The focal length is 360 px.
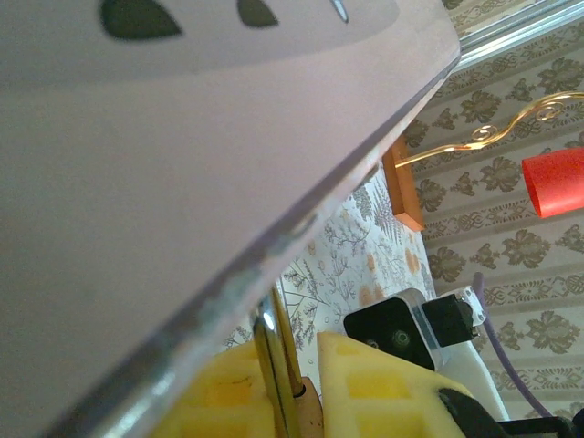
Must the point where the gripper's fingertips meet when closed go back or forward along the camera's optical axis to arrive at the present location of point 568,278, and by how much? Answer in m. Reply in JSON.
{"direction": "forward", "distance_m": 0.483}

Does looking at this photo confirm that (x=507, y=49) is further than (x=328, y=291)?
Yes

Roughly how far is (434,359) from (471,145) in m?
0.467

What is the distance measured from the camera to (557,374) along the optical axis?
0.568m

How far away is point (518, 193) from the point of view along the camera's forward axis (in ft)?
2.072

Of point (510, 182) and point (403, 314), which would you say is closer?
point (403, 314)

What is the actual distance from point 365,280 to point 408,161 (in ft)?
0.979

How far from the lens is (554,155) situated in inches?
17.99

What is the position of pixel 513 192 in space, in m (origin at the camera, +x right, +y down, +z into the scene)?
(0.394, -0.048, 0.636)

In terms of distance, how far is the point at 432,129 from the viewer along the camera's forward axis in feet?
2.402

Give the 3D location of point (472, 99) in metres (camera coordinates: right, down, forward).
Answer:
(0.351, -0.239, 0.700)

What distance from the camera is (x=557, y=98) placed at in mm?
470

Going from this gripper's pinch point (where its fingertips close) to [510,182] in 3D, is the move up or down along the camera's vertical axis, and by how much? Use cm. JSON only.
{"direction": "up", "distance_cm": 10.1}

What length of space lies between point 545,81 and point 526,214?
0.246 m

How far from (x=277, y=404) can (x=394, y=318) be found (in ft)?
0.428

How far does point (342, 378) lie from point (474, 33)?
0.797 m

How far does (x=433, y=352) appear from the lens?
171 mm

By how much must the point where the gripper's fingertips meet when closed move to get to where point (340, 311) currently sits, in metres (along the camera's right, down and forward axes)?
(0.035, 0.040, 0.193)

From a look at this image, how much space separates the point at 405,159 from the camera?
0.583 m

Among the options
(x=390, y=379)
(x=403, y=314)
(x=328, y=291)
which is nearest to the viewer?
(x=390, y=379)

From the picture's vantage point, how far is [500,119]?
26.27 inches

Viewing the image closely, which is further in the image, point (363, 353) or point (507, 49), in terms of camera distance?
point (507, 49)

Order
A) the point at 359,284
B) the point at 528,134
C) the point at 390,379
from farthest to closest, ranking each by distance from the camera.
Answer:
1. the point at 528,134
2. the point at 359,284
3. the point at 390,379

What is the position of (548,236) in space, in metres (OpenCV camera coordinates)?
(0.432, 0.029, 0.599)

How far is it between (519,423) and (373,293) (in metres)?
0.218

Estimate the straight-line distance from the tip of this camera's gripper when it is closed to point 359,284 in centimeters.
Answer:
25.2

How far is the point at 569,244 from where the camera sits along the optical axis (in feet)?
1.907
